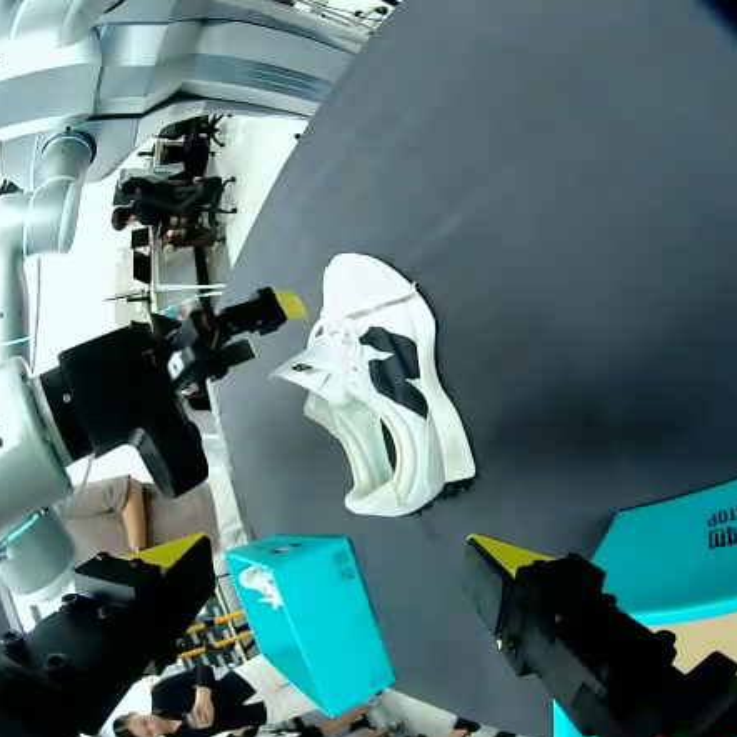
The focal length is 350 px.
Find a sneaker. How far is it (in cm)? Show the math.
Pixel: (365, 371)
Opposite edges: (312, 419), (434, 351)
Size in pixels = √((434 - 312)² + (419 - 351)²) = 140 px
Real size ≈ 13.9 cm
Distance = focal length × real size / size in pixels = 350 × 13.9 / 140 = 34.8 cm
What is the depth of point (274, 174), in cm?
214.8
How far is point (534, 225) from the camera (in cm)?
22.9
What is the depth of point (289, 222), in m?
0.546
